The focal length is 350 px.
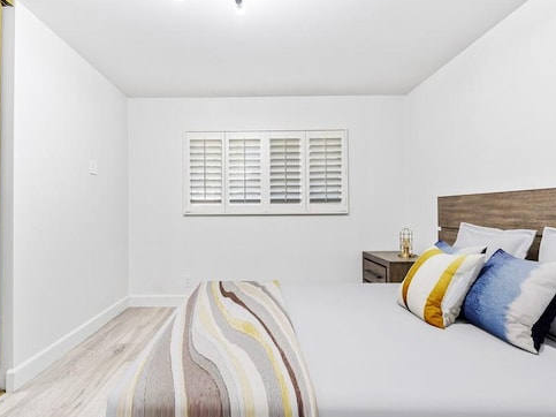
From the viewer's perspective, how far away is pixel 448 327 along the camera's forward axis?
1.73 meters

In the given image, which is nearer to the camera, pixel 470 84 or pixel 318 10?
pixel 318 10

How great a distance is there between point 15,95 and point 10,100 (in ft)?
0.16

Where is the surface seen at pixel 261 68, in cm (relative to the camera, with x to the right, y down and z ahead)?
(-17, -132, 334)

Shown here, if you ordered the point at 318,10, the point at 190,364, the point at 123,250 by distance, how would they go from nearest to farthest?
the point at 190,364
the point at 318,10
the point at 123,250

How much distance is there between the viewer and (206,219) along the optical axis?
13.5ft

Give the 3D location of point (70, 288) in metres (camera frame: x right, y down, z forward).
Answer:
(-1.75, 0.67, 2.75)

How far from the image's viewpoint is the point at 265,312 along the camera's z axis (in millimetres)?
1770

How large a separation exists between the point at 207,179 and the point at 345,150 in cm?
166

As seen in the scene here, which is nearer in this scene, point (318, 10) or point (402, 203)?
point (318, 10)

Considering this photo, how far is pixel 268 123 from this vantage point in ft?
13.7

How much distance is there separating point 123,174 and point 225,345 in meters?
3.18

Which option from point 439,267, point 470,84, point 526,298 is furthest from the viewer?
point 470,84

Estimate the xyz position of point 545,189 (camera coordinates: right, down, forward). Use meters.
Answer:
(1.60, -0.11, 2.27)

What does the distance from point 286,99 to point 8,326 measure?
3.47 meters

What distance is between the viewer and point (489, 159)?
283 centimetres

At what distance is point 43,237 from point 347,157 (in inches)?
126

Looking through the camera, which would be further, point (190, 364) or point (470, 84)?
point (470, 84)

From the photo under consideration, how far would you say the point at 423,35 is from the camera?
288 centimetres

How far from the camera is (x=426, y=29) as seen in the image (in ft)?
9.14

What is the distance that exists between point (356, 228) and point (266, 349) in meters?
3.09

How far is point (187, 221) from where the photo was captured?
409cm

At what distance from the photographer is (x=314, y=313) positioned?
6.13 ft
